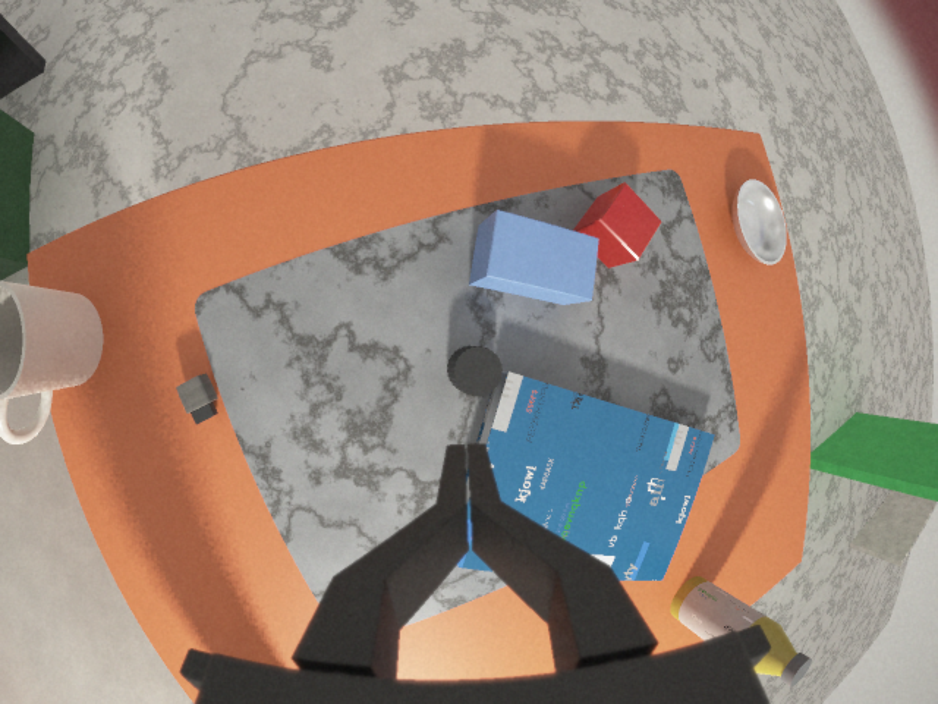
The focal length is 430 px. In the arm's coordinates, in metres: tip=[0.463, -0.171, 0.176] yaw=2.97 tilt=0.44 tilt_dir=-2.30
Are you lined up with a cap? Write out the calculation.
Cap: at (474, 370)
Spot straight below the gripper: (398, 387)
Gap right in the image ~ 0.048 m
Gap up in the image ~ 0.011 m
Image right, in the arm's axes = (cos(yaw), sin(yaw)) = (cos(2.97), sin(2.97)) = (-0.985, 0.171)
Image up, in the arm's axes = (-sin(yaw), cos(yaw)) = (-0.171, -0.985)
Move = gap right * image right + gap up * image up = 0.048 * (-0.985, 0.171) + 0.011 * (-0.171, -0.985) = (-0.049, -0.003) m
New position = tip + move = (0.463, -0.171) + (-0.049, -0.003) = (0.414, -0.174) m
Length of the move = sqrt((-0.049)**2 + (-0.003)**2) = 0.049 m
Lined up (within 0.02 m)? 0.049 >= 0.02, so no
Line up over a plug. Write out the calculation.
Plug: at (198, 398)
Spot straight below the gripper: (398, 387)
Gap right in the image ~ -0.134 m
Gap up in the image ~ 0.001 m
Image right, in the arm's axes = (cos(yaw), sin(yaw)) = (cos(2.97), sin(2.97)) = (-0.985, 0.171)
Image up, in the arm's axes = (-sin(yaw), cos(yaw)) = (-0.171, -0.985)
Move = gap right * image right + gap up * image up = -0.134 * (-0.985, 0.171) + 0.001 * (-0.171, -0.985) = (0.132, -0.024) m
New position = tip + move = (0.463, -0.171) + (0.132, -0.024) = (0.595, -0.195) m
Length of the move = sqrt(0.132**2 + (-0.024)**2) = 0.134 m
Lined up before the move (within 0.02 m)? 0.134 >= 0.02, so no
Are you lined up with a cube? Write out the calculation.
Cube: at (619, 225)
Spot straight below the gripper: (398, 387)
Gap right in the image ~ 0.153 m
Gap up in the image ~ 0.109 m
Image right, in the arm's axes = (cos(yaw), sin(yaw)) = (cos(2.97), sin(2.97)) = (-0.985, 0.171)
Image up, in the arm's axes = (-sin(yaw), cos(yaw)) = (-0.171, -0.985)
Move = gap right * image right + gap up * image up = 0.153 * (-0.985, 0.171) + 0.109 * (-0.171, -0.985) = (-0.169, -0.081) m
New position = tip + move = (0.463, -0.171) + (-0.169, -0.081) = (0.294, -0.252) m
Length of the move = sqrt((-0.169)**2 + (-0.081)**2) = 0.187 m
Lined up (within 0.02 m)? 0.187 >= 0.02, so no
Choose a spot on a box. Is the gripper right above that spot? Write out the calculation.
Box: at (534, 260)
Spot straight below the gripper: (398, 387)
Gap right in the image ~ 0.084 m
Gap up in the image ~ 0.079 m
Image right, in the arm's axes = (cos(yaw), sin(yaw)) = (cos(2.97), sin(2.97)) = (-0.985, 0.171)
Image up, in the arm's axes = (-sin(yaw), cos(yaw)) = (-0.171, -0.985)
Move = gap right * image right + gap up * image up = 0.084 * (-0.985, 0.171) + 0.079 * (-0.171, -0.985) = (-0.096, -0.063) m
New position = tip + move = (0.463, -0.171) + (-0.096, -0.063) = (0.367, -0.234) m
Length of the move = sqrt((-0.096)**2 + (-0.063)**2) = 0.115 m
Lined up (within 0.02 m)? 0.115 >= 0.02, so no
